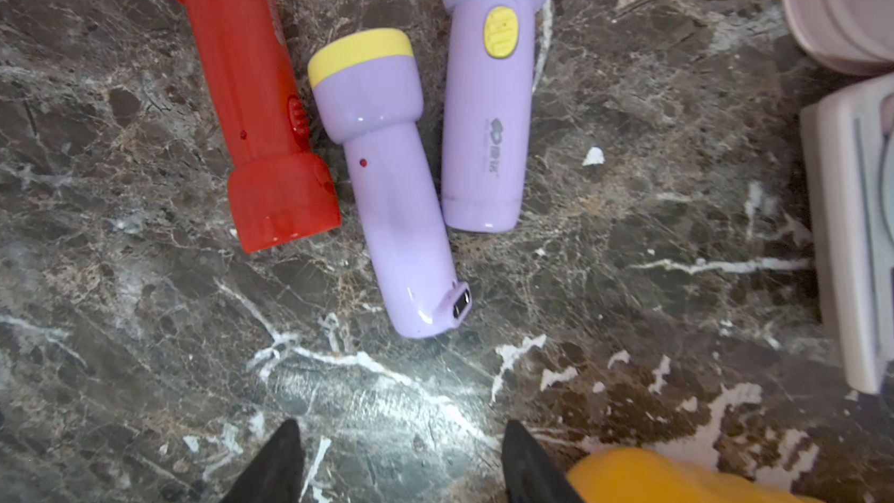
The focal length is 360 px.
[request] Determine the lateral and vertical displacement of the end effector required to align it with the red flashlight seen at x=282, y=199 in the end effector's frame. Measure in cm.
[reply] Go 4.8cm to the left and 3.4cm up.
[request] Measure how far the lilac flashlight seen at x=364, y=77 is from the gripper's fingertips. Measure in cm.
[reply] 11.5cm away.
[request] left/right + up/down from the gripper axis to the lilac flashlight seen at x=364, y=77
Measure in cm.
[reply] It's 1.5cm to the left and 7.6cm up.
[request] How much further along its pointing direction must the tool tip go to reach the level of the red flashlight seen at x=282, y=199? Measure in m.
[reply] Looks like 0.072m.
